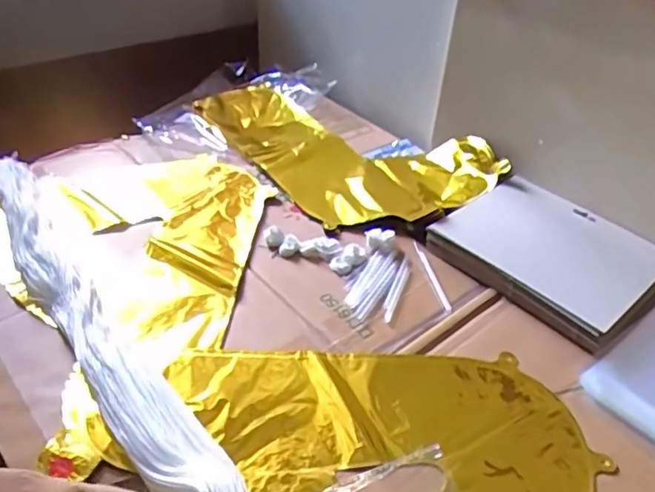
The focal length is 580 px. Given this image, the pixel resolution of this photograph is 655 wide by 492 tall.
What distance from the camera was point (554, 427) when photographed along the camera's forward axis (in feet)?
1.51

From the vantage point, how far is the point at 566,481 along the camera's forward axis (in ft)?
1.38

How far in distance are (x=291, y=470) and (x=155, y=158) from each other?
48.9 cm

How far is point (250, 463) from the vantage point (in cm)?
41.5

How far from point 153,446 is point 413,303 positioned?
267 mm

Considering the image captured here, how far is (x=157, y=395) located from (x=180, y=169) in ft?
1.14

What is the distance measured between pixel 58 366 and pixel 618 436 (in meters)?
0.46

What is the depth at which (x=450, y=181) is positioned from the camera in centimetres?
72.6

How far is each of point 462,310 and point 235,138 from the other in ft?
1.35

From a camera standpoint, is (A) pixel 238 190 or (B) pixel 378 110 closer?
(A) pixel 238 190

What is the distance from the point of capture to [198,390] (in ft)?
1.51

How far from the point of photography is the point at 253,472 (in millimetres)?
411

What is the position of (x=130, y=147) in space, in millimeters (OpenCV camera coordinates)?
(-261, -130, 769)

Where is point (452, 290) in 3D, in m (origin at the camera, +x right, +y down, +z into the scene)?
(0.124, 0.044, 0.577)

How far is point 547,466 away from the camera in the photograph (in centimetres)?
43.0

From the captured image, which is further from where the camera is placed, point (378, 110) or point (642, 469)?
point (378, 110)

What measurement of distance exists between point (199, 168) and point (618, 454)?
0.53 meters

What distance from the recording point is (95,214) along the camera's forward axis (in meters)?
0.63

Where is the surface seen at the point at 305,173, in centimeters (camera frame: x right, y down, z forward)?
(-2.7, -8.9, 71.4)

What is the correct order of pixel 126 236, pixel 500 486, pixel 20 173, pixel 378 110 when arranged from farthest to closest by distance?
1. pixel 378 110
2. pixel 20 173
3. pixel 126 236
4. pixel 500 486

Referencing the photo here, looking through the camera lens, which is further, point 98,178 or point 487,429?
point 98,178

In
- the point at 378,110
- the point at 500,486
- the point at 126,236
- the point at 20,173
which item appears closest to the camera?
the point at 500,486

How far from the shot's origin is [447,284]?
58.3 cm
